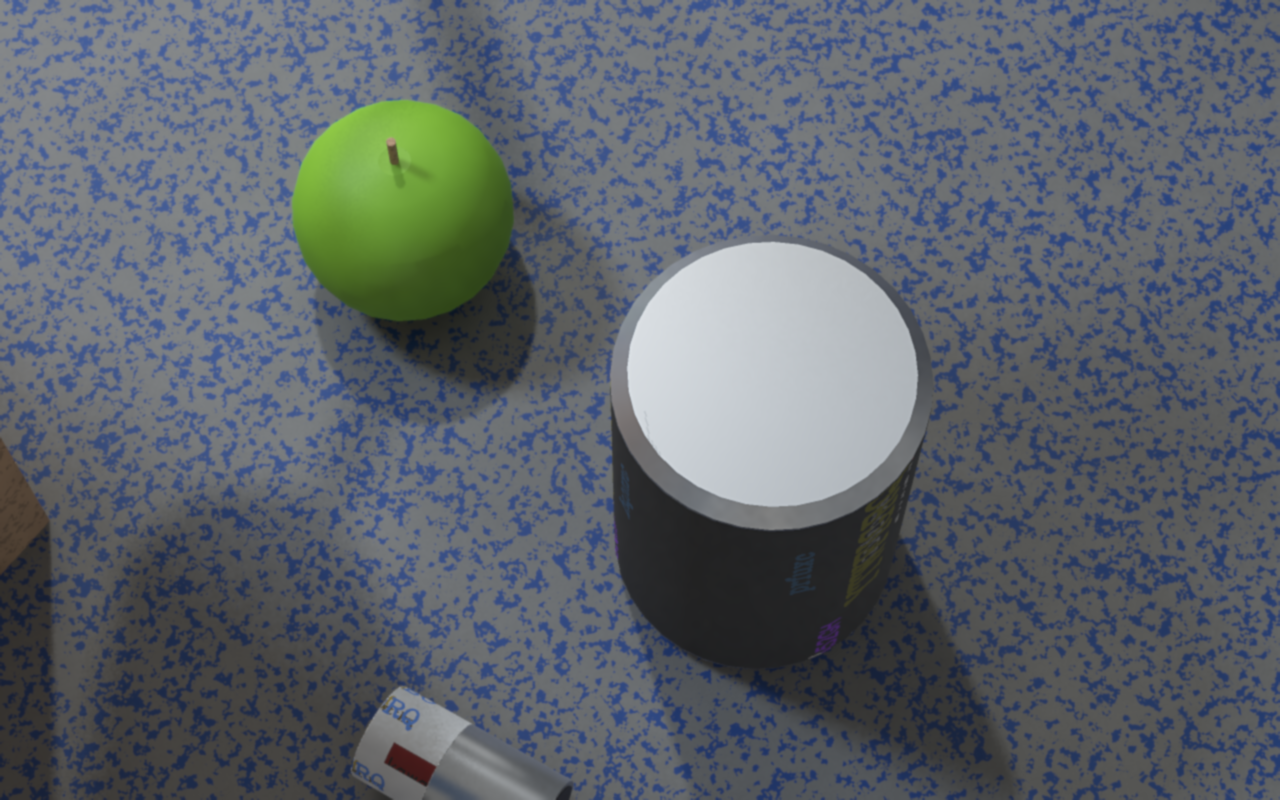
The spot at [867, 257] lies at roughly 0.72 m from the camera.
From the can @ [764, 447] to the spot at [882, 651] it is 0.12 m.
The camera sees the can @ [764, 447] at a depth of 0.57 m.
